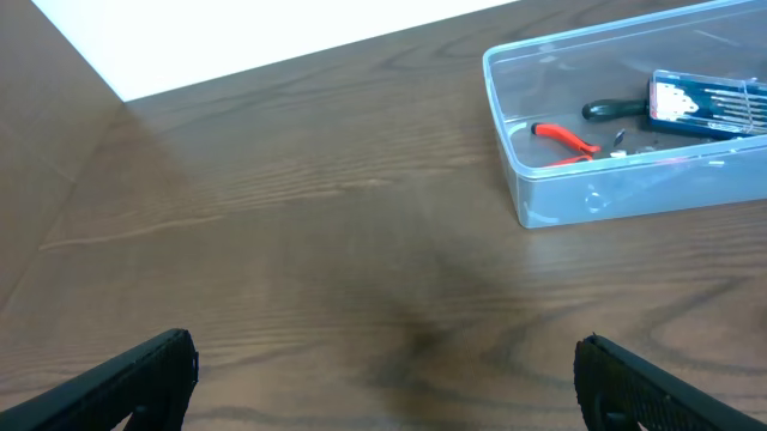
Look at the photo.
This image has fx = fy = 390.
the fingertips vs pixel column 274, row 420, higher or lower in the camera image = higher
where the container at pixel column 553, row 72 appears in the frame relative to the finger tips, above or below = above
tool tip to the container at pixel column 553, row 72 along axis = 15.1 inches
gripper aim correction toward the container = 7.2 inches to the right, then 1.1 inches up
